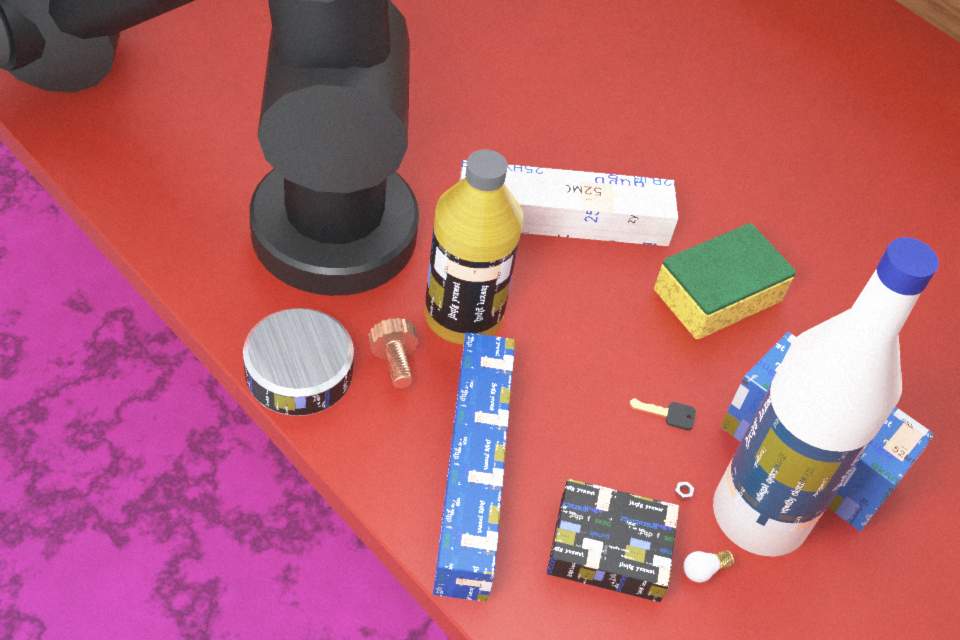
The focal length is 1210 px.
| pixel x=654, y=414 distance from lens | 977 mm |
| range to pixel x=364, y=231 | 1007 mm |
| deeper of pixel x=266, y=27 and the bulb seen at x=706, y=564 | Pixel x=266, y=27 |
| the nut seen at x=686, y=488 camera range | 935 mm |
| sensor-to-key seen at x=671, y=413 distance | 976 mm |
